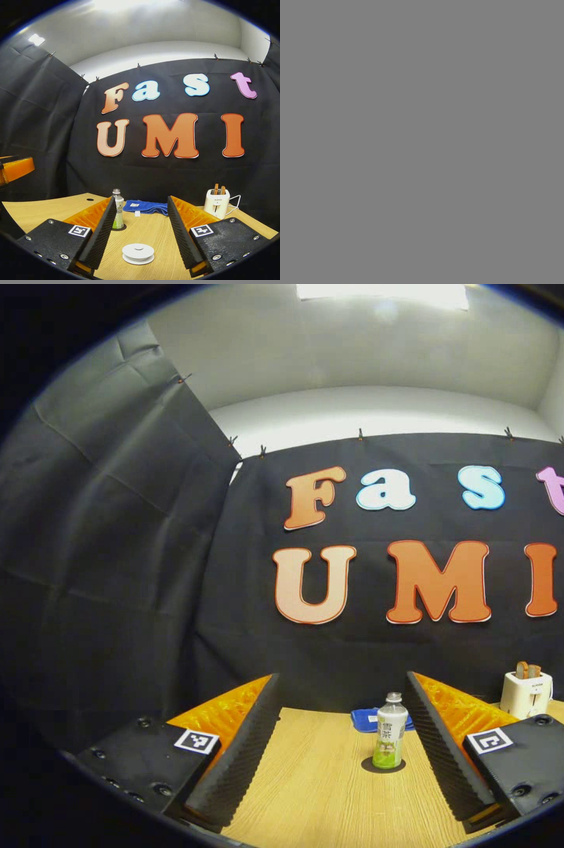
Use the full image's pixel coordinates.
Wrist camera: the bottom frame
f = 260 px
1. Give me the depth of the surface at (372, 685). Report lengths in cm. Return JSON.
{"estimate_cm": 54.0}
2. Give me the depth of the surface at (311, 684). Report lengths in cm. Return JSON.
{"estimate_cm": 60.6}
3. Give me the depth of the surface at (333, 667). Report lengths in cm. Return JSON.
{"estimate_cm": 59.2}
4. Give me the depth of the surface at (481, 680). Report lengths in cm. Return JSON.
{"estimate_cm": 40.9}
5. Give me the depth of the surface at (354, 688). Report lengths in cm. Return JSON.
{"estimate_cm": 55.7}
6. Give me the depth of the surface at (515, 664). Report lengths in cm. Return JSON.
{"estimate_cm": 37.2}
